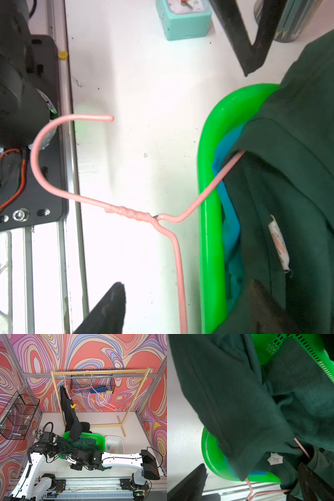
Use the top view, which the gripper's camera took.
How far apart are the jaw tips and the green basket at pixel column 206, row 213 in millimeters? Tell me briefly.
Looks like 54 mm.
